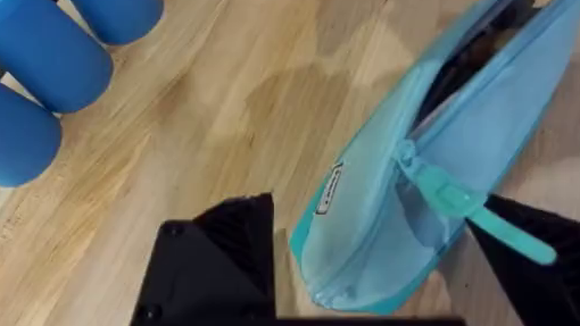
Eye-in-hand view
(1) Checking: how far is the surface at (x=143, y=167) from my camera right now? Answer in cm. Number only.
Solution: 32.0
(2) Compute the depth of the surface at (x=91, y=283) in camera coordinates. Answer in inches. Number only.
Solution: 11.3
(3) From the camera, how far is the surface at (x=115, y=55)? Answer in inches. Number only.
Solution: 14.7
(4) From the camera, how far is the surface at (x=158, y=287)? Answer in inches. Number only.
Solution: 4.4
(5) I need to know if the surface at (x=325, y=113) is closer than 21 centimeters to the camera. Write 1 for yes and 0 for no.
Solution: 0
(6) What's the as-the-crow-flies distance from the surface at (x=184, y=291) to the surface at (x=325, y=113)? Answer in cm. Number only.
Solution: 22.5
